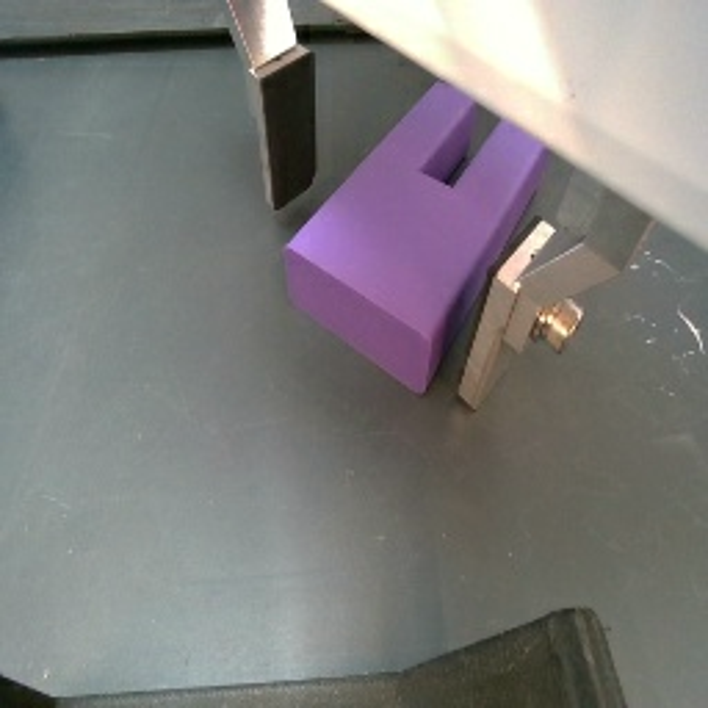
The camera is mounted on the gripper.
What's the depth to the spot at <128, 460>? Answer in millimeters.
122 mm
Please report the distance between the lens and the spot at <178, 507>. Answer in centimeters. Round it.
12 cm
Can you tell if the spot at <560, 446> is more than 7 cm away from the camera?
yes
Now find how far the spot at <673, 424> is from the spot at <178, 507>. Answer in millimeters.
141 mm
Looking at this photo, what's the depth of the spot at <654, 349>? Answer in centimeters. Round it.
14 cm
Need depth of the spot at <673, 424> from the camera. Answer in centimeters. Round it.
12 cm
